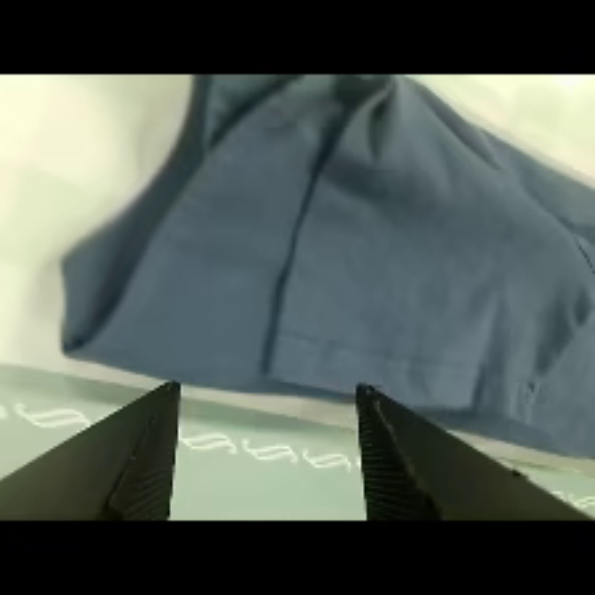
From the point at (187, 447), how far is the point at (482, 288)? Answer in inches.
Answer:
7.6
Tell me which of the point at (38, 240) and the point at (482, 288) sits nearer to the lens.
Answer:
point at (38, 240)
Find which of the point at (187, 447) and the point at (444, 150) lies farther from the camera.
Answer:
point at (444, 150)
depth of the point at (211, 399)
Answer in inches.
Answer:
11.8
